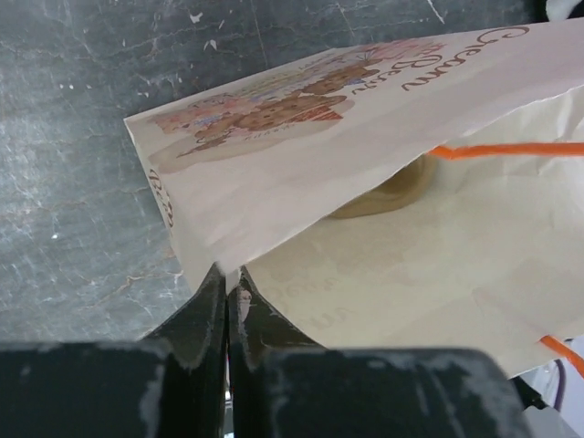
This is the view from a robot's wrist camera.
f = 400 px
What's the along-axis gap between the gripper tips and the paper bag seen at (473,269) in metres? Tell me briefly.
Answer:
0.05m forward.
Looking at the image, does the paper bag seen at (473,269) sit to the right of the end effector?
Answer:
yes
